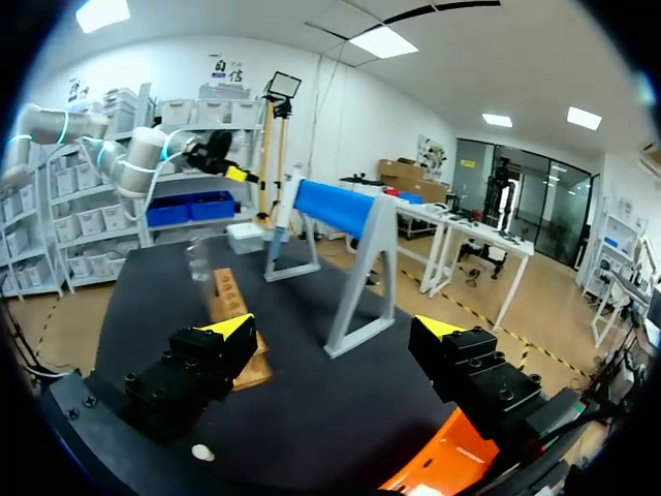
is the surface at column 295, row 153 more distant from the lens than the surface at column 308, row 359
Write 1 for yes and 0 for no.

1

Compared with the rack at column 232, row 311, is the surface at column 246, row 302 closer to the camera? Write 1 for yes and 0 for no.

0

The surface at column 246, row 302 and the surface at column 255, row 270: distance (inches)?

Roughly 6.0 inches

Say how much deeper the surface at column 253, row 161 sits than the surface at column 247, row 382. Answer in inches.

Roughly 73.6 inches

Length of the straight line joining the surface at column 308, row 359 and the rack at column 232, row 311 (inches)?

Roughly 5.9 inches

